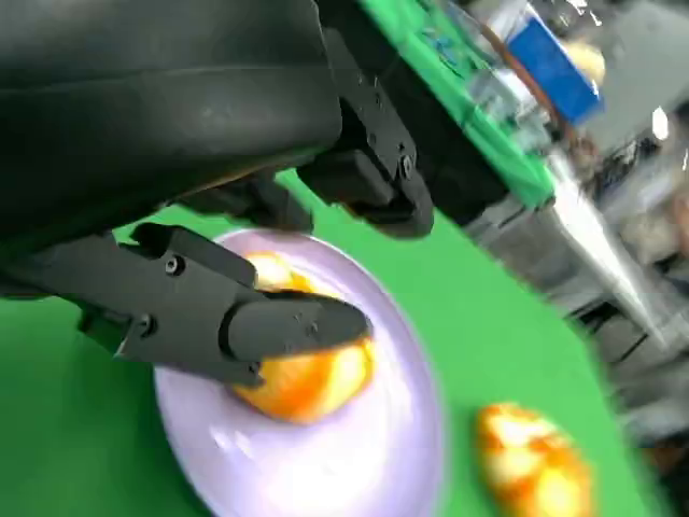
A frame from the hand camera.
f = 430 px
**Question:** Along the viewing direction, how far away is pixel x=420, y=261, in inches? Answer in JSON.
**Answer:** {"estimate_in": 18.3}

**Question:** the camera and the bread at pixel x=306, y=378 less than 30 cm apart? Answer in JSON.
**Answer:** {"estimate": true}

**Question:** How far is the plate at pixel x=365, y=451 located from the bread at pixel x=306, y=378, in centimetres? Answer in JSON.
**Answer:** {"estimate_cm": 8.2}

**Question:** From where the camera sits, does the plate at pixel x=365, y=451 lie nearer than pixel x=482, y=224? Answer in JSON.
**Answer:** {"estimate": true}

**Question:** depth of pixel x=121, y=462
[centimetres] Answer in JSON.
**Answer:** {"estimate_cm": 16.9}

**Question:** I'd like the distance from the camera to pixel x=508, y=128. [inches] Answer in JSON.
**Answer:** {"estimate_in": 34.5}

